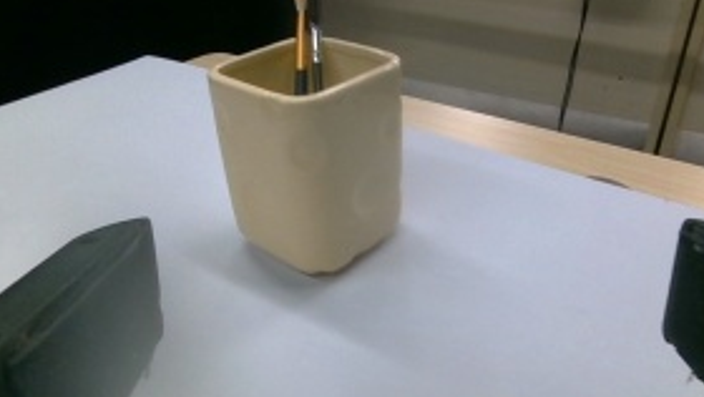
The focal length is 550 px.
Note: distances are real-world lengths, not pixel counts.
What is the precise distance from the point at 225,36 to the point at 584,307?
1046mm

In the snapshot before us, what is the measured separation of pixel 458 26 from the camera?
1562 millimetres

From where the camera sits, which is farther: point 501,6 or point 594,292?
point 501,6

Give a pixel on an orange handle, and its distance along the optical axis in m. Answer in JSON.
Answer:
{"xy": [300, 38], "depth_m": 0.322}

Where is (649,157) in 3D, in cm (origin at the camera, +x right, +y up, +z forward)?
(24.9, 3.5, 44.9)

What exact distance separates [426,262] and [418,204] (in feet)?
0.199

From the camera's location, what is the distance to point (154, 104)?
0.548m

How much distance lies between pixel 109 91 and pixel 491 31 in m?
1.185

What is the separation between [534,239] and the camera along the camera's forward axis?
331mm

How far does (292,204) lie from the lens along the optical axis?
0.281 m

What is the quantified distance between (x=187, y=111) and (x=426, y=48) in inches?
49.17

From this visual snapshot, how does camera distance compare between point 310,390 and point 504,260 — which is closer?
point 310,390

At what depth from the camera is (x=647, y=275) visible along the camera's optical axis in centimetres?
30.0

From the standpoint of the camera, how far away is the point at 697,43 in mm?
1254

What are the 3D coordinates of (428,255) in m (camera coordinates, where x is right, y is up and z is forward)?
(0.046, -0.034, 0.326)

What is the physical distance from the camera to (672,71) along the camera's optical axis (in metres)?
1.306

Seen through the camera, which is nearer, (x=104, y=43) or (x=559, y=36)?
(x=104, y=43)

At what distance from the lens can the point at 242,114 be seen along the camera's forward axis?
27.5 cm
